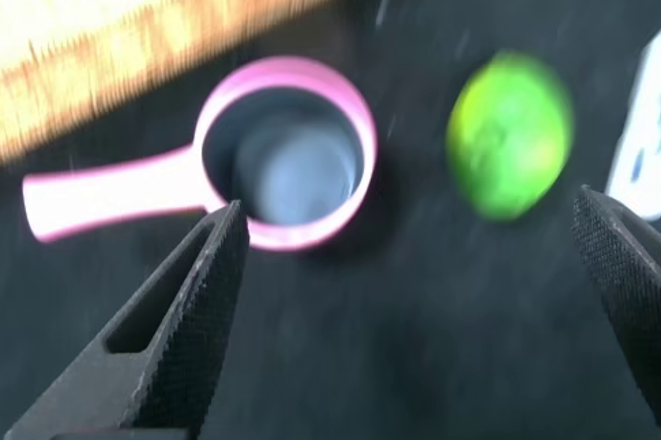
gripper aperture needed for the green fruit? The green fruit: about 66 mm.
